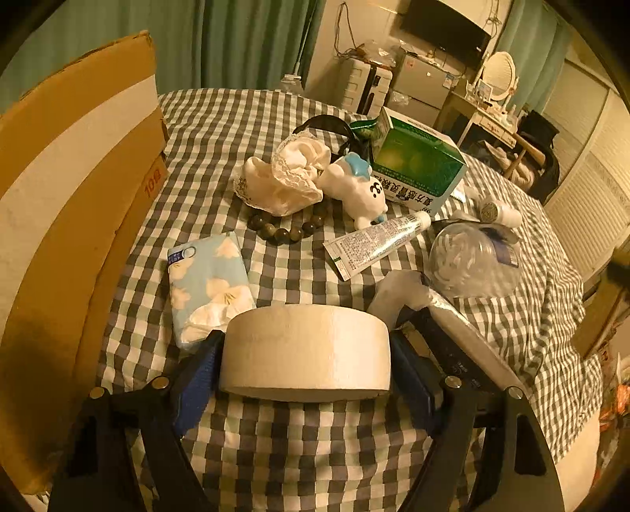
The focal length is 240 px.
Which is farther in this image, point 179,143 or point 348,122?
point 348,122

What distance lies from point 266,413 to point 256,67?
2.08m

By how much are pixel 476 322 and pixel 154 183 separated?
319 millimetres

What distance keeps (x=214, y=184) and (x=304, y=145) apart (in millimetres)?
91

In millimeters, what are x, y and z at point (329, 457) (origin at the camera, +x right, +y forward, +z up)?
(14, 107, -107)

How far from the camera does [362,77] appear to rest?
1.09 m

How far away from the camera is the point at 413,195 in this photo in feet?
0.73

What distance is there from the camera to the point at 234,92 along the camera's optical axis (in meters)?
0.29

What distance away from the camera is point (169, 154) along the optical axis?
0.22m

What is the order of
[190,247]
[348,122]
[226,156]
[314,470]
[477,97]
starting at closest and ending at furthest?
[314,470] < [190,247] < [226,156] < [348,122] < [477,97]

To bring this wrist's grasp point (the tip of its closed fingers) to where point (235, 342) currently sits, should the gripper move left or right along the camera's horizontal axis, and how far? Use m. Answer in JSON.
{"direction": "left", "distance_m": 0.026}

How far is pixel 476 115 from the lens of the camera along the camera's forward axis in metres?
1.11

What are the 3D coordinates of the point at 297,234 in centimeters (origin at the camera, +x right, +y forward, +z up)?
(-0.6, 18.5, 2.7)

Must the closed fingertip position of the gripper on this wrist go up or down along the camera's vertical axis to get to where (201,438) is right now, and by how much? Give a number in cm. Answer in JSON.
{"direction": "down", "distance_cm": 6.0}

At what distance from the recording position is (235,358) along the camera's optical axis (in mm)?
84

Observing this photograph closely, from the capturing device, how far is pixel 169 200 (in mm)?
189

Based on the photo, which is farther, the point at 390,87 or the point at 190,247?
the point at 390,87

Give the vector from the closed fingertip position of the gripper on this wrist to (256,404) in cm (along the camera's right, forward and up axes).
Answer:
(-2.7, -1.0, -4.2)

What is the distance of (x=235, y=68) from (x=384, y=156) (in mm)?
1947

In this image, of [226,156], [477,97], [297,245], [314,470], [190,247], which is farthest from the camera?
[477,97]

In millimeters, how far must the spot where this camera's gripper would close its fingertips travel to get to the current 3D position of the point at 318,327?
53

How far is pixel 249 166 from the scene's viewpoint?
17.5 cm

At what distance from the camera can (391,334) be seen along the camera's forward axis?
101mm

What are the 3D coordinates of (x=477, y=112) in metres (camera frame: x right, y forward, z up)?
(1.188, 1.090, 1.082)

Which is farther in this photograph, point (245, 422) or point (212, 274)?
point (212, 274)

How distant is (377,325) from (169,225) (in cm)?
17.4

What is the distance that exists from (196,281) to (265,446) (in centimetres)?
10.4
